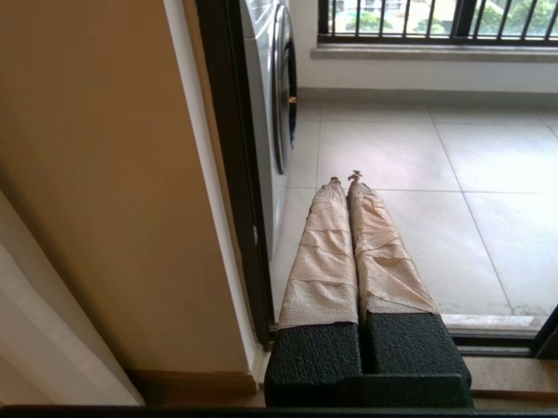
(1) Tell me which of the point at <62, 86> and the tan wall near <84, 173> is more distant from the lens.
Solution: the tan wall near <84, 173>
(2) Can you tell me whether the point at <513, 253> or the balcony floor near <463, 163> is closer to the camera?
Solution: the point at <513, 253>
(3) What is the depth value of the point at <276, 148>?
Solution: 103.4 cm
